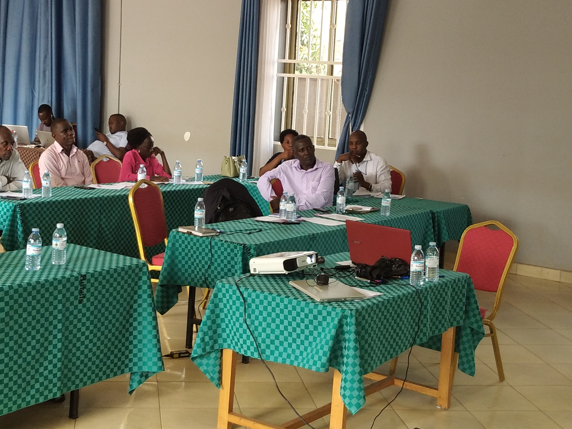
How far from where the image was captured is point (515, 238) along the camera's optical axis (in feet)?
14.7

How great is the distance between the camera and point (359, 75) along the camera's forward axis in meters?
7.95

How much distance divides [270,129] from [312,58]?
2.85 ft

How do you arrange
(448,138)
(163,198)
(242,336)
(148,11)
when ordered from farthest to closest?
(148,11), (448,138), (163,198), (242,336)

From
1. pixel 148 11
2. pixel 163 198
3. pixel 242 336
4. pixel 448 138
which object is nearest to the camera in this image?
pixel 242 336

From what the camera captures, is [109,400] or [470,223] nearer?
[109,400]

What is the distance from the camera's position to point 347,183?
269 inches

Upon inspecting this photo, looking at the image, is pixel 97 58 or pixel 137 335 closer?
pixel 137 335

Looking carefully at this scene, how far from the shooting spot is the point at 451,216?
258 inches

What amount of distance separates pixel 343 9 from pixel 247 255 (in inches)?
177

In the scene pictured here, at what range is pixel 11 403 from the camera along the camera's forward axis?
3396 mm

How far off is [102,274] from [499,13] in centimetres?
498

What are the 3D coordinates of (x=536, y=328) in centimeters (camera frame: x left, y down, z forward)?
(-173, 78, 582)

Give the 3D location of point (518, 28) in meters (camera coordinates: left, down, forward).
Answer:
(-2.02, -1.62, 7.26)

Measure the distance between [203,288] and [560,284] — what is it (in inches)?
130

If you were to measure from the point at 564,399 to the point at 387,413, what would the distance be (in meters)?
1.05

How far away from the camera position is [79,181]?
697 cm

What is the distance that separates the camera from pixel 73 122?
10.00 metres

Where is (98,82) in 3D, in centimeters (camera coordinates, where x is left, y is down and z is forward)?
(224, -158, 988)

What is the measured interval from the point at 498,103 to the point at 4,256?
195 inches

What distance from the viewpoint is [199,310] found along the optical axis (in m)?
5.58

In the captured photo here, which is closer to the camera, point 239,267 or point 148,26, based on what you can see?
point 239,267

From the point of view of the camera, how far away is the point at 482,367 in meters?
4.88
